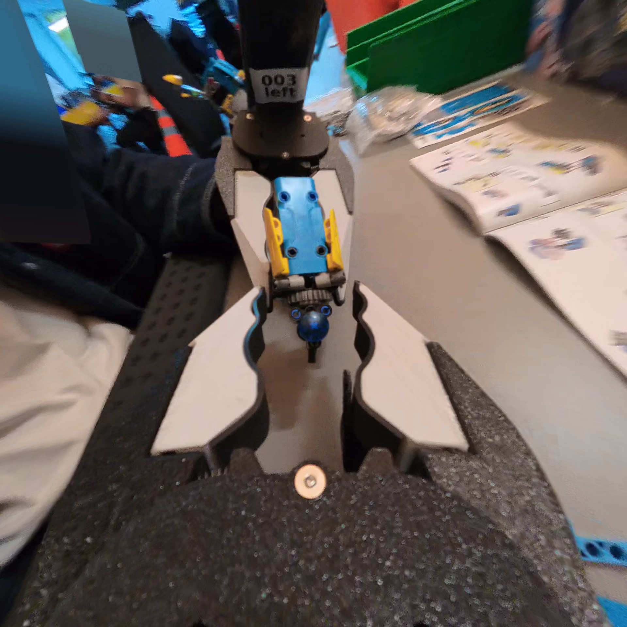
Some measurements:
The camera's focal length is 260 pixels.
From the plastic bag seen at (383,112), how far is the model seen at (302,231)? Use inches. Use a full sentence. -> The vector from the plastic bag seen at (383,112) to the model seen at (302,231) has a length of 14.6 inches.
Looking at this photo, what's the depth of the plastic bag seen at (383,112)? Use inches. Use a full sentence. -> Along the camera's viewing axis, the plastic bag seen at (383,112) is 15.4 inches out.
Give the depth of the green bin seen at (441,44) relative to the camera. Use inches. Use a full sentence. -> The green bin seen at (441,44) appears at a camera distance of 16.2 inches.
Are the camera and the model seen at (302,231) less than 14 inches apart? (yes/no) -> yes
Need the closer of pixel (113,130) and pixel (114,246) to the camera. Use a full sentence. -> Of pixel (113,130) and pixel (114,246), the camera is closer to pixel (114,246).
Estimate the distance that separates the green bin seen at (441,44) and pixel (550,424). Use inches. Use a full sentence. -> Going straight from the green bin seen at (441,44) to pixel (550,424) covers 21.9 inches.
Which is closer: pixel (197,73), pixel (15,587)? Use a full sentence. -> Between pixel (197,73) and pixel (15,587), the one more in the foreground is pixel (15,587).
